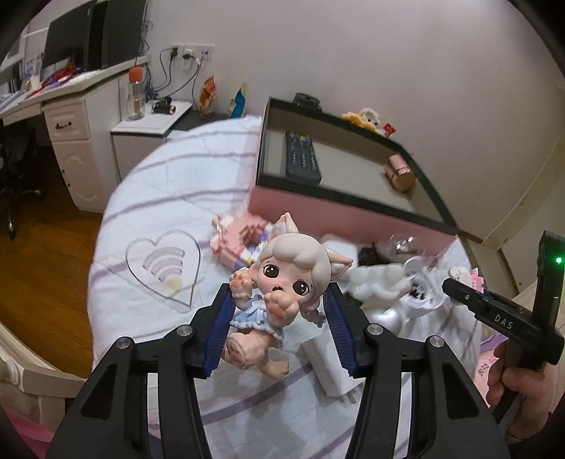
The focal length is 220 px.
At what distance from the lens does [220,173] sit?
9.49 inches

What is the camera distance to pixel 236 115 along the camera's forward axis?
94.0 centimetres

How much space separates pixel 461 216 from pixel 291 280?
2542 mm

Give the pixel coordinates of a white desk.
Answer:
(67, 117)

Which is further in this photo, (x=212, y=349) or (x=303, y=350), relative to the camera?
(x=303, y=350)

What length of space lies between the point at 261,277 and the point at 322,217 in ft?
0.39

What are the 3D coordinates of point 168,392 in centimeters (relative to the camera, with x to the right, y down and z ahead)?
(-3.1, 4.6, 4.4)

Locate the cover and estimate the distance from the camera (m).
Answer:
(164, 268), 0.154 m

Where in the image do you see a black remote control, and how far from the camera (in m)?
(302,159), 0.277 m

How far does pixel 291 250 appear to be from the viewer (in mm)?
106

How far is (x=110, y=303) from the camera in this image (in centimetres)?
12.6

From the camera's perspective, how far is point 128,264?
146 mm

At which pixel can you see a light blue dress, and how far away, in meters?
(254, 315), 0.098 meters

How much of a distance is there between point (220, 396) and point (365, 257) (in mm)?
180

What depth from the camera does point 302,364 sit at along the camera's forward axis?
0.14 m

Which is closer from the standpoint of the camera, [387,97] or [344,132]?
[344,132]

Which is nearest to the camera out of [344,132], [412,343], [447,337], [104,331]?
[412,343]

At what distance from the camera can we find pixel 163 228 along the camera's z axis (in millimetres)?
175

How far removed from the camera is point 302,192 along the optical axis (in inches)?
7.30

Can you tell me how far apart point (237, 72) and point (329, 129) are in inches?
34.14

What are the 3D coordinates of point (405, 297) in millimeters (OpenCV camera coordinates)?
(101, 51, 145)

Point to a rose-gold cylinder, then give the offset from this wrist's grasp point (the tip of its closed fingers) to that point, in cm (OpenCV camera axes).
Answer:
(399, 173), offset (21.3, -13.7, 19.8)
